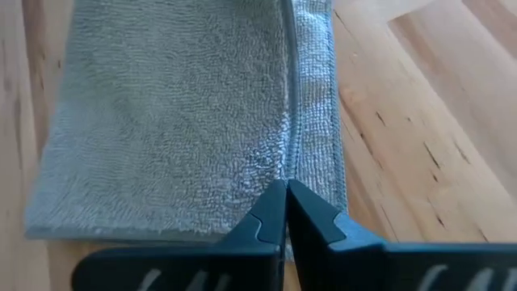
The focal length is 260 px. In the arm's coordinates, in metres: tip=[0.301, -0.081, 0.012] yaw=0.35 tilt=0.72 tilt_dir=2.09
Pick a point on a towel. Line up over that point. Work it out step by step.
Towel: at (196, 117)
Spot straight below the gripper: (289, 198)
Gap right in the image ~ -0.049 m
Gap up in the image ~ 0.046 m
Image right, in the arm's axes = (cos(yaw), sin(yaw)) = (cos(0.35), sin(0.35)) = (0.939, 0.343)
Image up, in the arm's axes = (-sin(yaw), cos(yaw)) = (-0.343, 0.939)
Move = gap right * image right + gap up * image up = -0.049 * (0.939, 0.343) + 0.046 * (-0.343, 0.939) = (-0.062, 0.026) m
Target = tip + move = (0.301, -0.081) + (-0.062, 0.026) = (0.239, -0.055) m
Distance to move = sqrt((-0.062)**2 + 0.026**2) = 0.067 m
Already lined up (within 0.02 m)? 0.067 >= 0.02, so no
